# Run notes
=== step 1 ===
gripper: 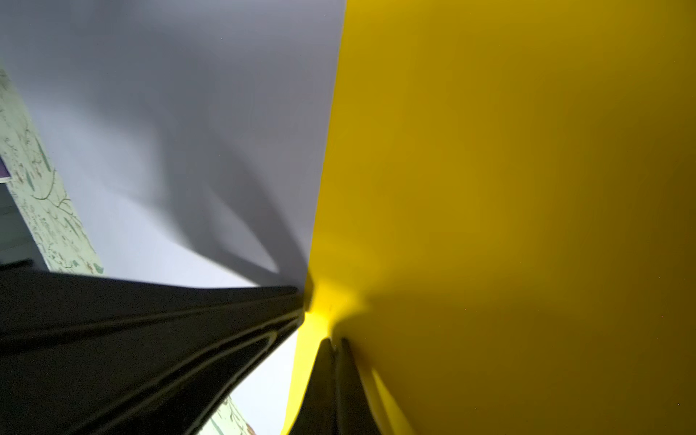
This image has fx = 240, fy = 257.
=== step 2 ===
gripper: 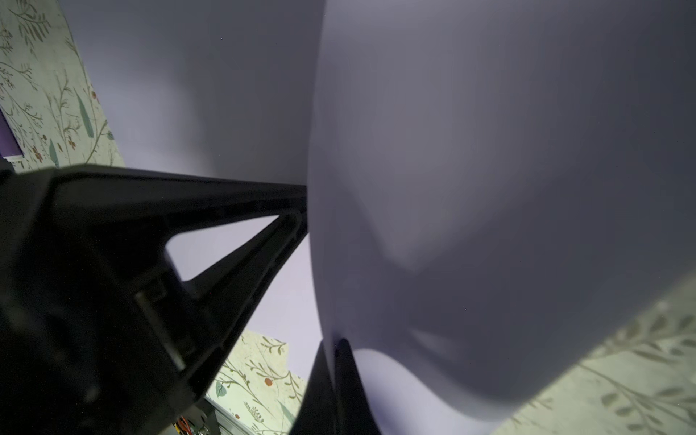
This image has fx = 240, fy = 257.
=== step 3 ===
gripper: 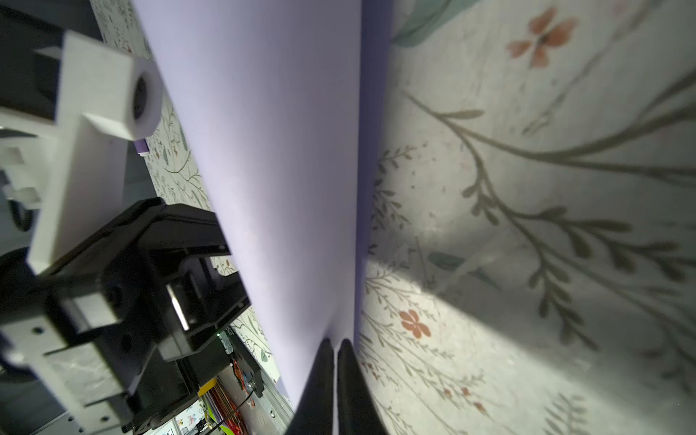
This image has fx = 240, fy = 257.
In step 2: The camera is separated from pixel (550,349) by 90 mm.
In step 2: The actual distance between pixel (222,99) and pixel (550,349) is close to 171 mm.
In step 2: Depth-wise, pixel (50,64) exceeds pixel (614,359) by 111 mm.
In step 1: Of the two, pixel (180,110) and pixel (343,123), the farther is pixel (180,110).
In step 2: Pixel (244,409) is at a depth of 240 mm.
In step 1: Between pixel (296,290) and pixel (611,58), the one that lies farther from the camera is pixel (296,290).
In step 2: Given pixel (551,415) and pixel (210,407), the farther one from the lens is pixel (210,407).
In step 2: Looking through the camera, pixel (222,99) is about 119 mm away.
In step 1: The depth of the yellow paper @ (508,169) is 51 mm.
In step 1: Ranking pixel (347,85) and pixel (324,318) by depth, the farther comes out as pixel (324,318).
